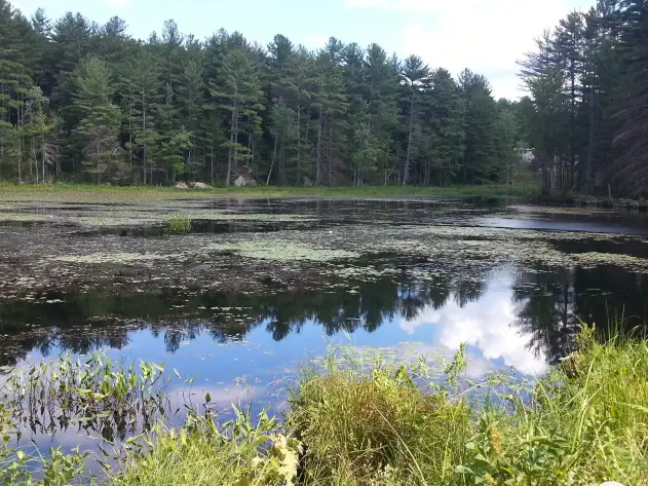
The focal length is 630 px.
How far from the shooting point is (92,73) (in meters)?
55.0

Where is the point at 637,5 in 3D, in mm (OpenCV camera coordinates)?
(19215, -14554, 37833)

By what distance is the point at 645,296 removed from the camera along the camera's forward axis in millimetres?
11073

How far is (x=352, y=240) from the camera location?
64.8ft

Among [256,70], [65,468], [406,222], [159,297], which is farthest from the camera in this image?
[256,70]

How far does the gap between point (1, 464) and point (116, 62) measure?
6745 cm

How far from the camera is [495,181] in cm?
7245

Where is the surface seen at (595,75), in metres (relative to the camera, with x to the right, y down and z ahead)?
(19.76, -12.20, 45.14)

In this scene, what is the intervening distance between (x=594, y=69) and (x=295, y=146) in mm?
28414

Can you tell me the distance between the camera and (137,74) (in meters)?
57.6

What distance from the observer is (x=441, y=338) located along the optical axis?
8.73m

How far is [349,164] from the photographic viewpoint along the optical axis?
2730 inches

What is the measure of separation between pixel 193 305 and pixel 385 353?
3.96 meters

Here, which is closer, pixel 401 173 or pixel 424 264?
pixel 424 264

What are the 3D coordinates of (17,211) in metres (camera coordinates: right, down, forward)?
(-14.50, -1.51, 31.02)

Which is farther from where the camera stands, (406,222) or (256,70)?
(256,70)

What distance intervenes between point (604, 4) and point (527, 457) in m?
56.3

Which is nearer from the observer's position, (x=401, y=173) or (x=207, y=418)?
(x=207, y=418)

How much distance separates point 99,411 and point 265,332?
10.7 ft

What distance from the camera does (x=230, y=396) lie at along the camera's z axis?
6.33 meters

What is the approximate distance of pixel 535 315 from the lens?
10088 millimetres

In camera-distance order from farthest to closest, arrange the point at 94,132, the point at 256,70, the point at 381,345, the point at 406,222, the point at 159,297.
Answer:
the point at 256,70
the point at 94,132
the point at 406,222
the point at 159,297
the point at 381,345

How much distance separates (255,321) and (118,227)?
14.8m
